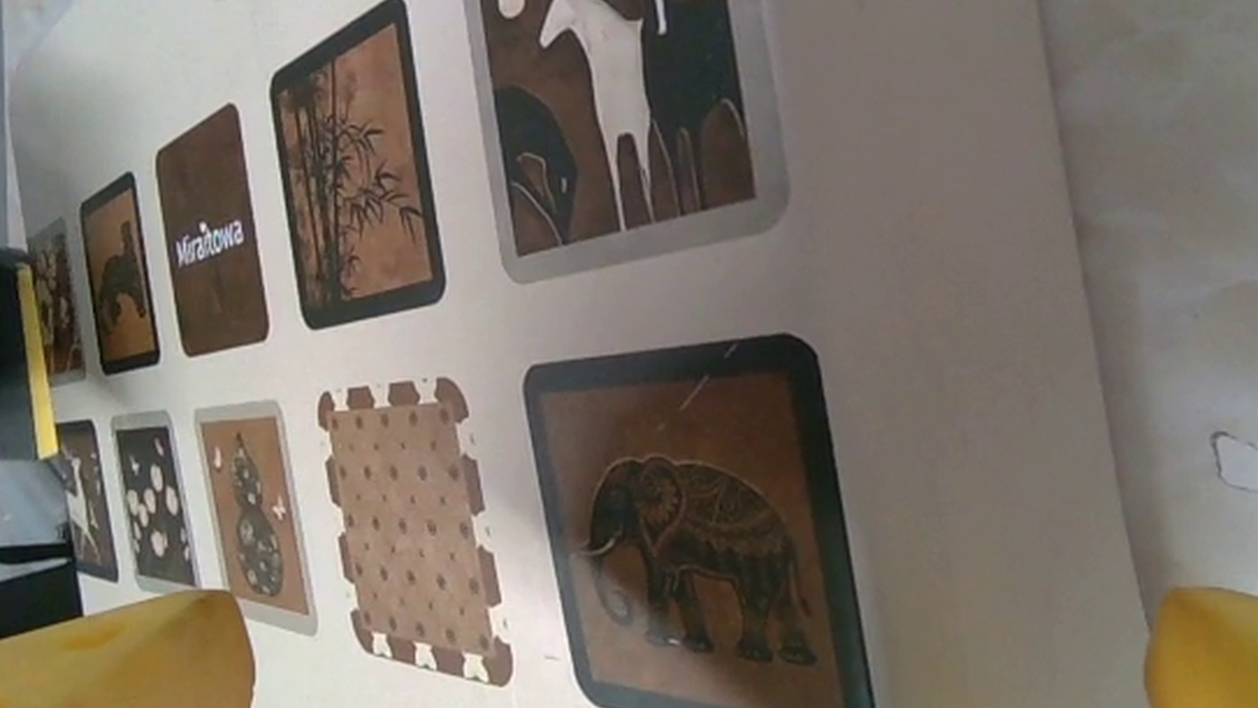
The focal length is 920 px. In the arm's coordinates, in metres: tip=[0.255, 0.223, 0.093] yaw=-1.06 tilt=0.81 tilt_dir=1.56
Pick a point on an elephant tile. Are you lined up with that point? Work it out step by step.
Elephant tile: pixel (695, 537)
Going straight down, the gripper lands at: (700, 635)
Error right in the image ≈ 0.002 m
Error up in the image ≈ 0.012 m
Image right, in the arm's axes = (cos(yaw), sin(yaw)) = (cos(-1.06), sin(-1.06)) = (0.489, -0.872)
Image up, in the arm's axes = (-sin(yaw), cos(yaw)) = (0.872, 0.489)
Move = error right × image right + error up × image up = 0.002 × (0.489, -0.872) + 0.012 × (0.872, 0.489) = (0.011, 0.004) m
Target = tip + move = (0.255, 0.223) + (0.011, 0.004) = (0.266, 0.227) m
Distance to move = √(0.011² + 0.004²) = 0.012 m
Lined up (within 0.02 m)? 0.012 < 0.02, so yes
